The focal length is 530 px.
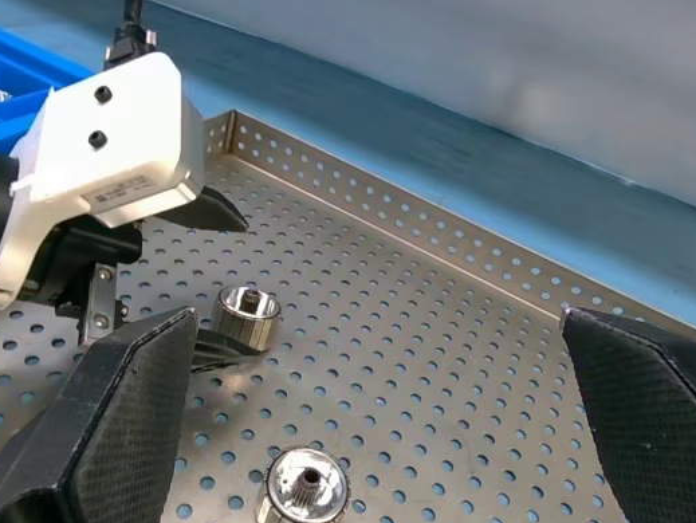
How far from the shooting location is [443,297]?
1.195 ft

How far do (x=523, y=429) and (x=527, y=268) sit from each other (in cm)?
13.1

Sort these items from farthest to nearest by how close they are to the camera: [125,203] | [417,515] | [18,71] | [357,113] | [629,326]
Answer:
1. [357,113]
2. [18,71]
3. [417,515]
4. [125,203]
5. [629,326]

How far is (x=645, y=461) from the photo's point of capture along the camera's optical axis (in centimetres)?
7.7

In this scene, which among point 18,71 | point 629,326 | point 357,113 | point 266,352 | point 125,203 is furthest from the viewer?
point 357,113

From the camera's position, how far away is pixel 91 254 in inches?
7.75

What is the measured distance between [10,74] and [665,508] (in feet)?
1.476

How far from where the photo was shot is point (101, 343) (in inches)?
2.98

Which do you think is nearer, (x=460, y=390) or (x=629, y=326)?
(x=629, y=326)

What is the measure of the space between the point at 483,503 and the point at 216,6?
0.660 m

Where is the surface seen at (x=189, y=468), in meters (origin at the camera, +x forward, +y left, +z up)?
(0.223, 0.068, -0.089)

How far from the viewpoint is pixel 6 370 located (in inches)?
9.14

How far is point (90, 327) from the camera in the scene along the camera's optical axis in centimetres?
18.6

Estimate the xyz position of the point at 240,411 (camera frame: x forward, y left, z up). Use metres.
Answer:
(0.252, 0.052, -0.072)

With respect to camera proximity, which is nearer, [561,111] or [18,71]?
[18,71]

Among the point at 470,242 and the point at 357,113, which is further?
the point at 357,113

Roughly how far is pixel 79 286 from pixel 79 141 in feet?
0.215

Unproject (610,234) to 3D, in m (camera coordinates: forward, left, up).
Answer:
(0.498, -0.240, 0.025)

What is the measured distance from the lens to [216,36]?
65.5 centimetres

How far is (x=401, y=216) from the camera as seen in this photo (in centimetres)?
40.1

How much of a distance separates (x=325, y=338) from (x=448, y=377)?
74 mm

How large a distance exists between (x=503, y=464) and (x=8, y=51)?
0.426 m

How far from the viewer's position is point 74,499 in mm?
54
